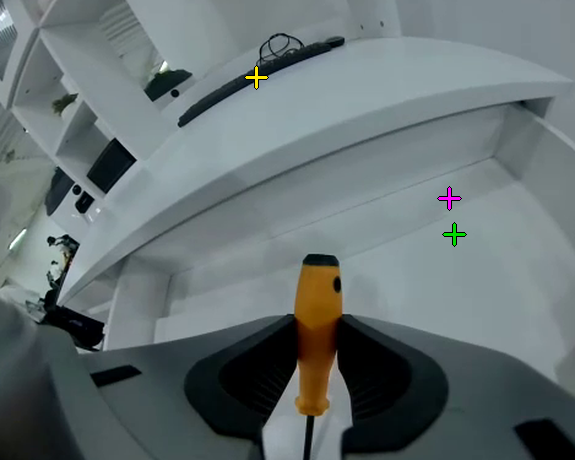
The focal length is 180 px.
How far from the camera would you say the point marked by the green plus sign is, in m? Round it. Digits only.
0.13
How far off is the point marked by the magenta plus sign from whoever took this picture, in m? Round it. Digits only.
0.14
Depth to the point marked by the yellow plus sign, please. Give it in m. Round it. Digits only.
0.37
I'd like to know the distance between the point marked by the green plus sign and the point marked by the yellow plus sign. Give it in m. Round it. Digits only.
0.50
